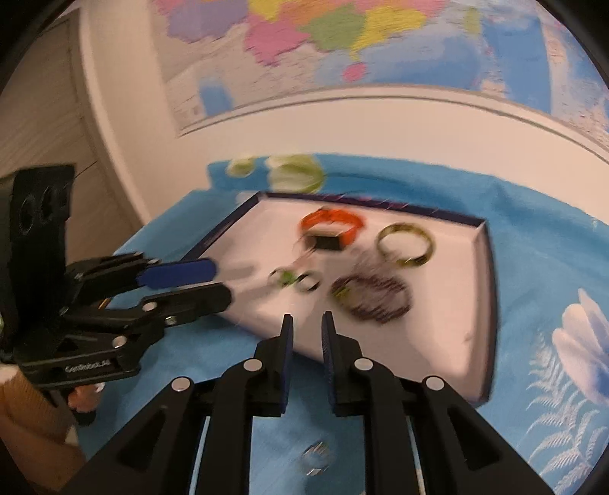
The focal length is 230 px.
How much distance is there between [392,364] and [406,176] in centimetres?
24.8

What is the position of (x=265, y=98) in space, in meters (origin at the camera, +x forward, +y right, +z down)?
(0.331, -0.071, -0.289)

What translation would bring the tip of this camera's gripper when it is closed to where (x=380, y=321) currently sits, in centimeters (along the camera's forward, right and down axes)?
(4.3, 5.7, 0.9)

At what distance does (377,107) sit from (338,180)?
0.13m

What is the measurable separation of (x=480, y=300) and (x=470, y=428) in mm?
155

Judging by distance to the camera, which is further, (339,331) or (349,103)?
(349,103)

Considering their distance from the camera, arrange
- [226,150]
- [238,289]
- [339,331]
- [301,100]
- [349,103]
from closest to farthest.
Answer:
[339,331]
[238,289]
[349,103]
[301,100]
[226,150]

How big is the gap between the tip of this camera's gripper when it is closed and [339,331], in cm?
5.5

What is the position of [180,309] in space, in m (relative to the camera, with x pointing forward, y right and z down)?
(0.110, -0.067, 0.025)

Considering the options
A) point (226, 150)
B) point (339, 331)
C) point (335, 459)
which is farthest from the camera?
point (226, 150)

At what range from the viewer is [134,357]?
0.08 meters

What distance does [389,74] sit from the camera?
21.5cm

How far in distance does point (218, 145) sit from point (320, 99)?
28.9cm

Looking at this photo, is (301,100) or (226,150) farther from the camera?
(226,150)

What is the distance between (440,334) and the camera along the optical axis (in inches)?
5.95

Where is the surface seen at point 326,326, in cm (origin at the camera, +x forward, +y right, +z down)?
(10.6, 1.0, 2.9)

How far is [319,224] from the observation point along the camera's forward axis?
0.916 ft

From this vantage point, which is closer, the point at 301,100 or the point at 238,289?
the point at 238,289

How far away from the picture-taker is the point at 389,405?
0.06 metres

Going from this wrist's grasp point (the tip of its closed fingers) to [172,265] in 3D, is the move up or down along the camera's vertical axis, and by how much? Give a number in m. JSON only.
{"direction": "up", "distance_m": 0.035}

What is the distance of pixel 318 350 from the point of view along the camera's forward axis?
16.6 cm

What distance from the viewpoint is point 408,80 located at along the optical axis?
0.21 m

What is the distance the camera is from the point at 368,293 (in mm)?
187

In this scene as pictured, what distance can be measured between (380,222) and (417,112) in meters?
0.17

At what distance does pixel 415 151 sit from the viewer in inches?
10.78

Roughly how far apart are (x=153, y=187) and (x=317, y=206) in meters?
0.91

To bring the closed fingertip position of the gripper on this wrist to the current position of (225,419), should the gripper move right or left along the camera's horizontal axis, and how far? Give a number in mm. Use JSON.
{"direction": "left", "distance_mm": 23}
